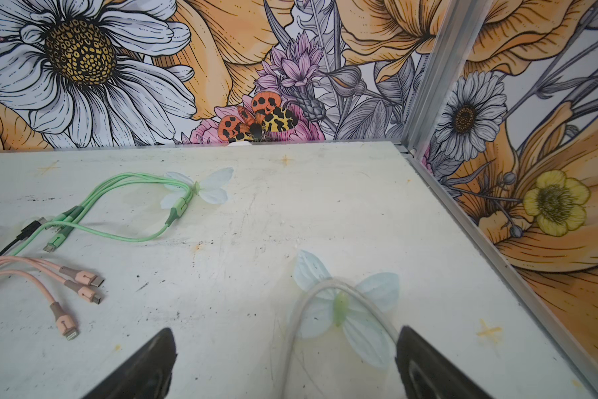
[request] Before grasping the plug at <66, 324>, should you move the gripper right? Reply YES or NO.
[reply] NO
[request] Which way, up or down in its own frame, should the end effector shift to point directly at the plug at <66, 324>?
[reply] down
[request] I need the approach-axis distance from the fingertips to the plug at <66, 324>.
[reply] 6.8 cm
